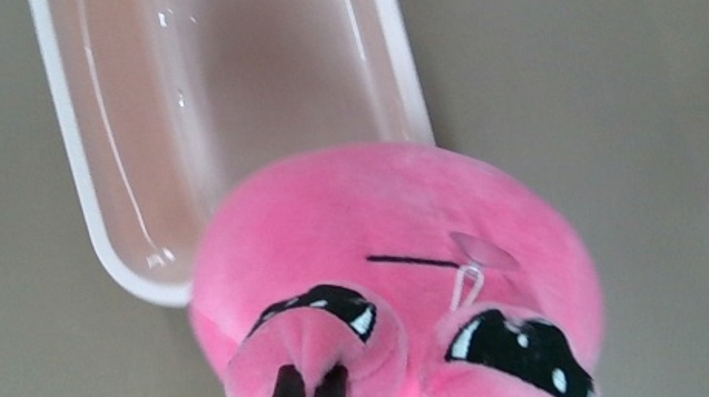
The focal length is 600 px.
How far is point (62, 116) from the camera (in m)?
0.401
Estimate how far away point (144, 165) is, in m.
0.468
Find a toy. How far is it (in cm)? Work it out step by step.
Location: (404, 263)
Edges: (200, 251), (600, 345)
Apparent span = √((600 - 200)² + (345 - 251)²) = 411 px
Physical span ≈ 18.6 cm
Distance = focal length × physical span / apparent span = 600 × 18.6 / 411 = 27.2 cm
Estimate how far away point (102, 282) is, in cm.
54.6
